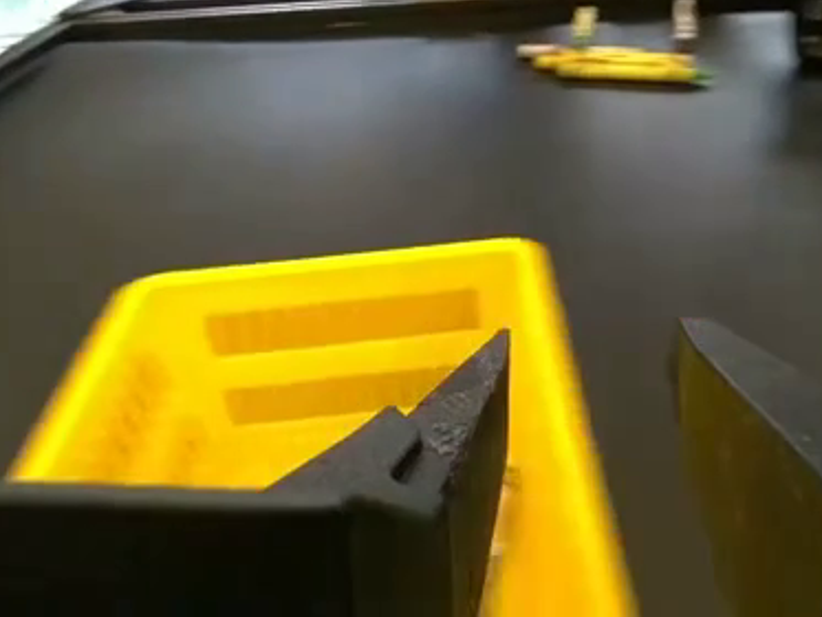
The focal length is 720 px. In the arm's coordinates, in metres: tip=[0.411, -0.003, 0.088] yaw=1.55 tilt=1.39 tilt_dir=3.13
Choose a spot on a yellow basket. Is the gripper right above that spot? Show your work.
Yellow basket: at (241, 360)
Going straight down, the gripper lands at: (573, 517)
Offset right in the picture ≈ -0.091 m
Offset up in the picture ≈ 0.072 m
Picture right, in the arm's axes = (cos(yaw), sin(yaw)) = (cos(1.55), sin(1.55)) = (0.021, 1.000)
Picture up, in the arm's axes = (-sin(yaw), cos(yaw)) = (-1.000, 0.021)
Move = offset right * picture right + offset up * picture up = -0.091 * (0.021, 1.000) + 0.072 * (-1.000, 0.021) = (-0.074, -0.089) m
New position = tip + move = (0.411, -0.003) + (-0.074, -0.089) = (0.337, -0.092) m
Length of the move = sqrt((-0.074)^2 + (-0.089)^2) = 0.116 m
Lined up (within 0.02 m)? 0.116 >= 0.02, so no
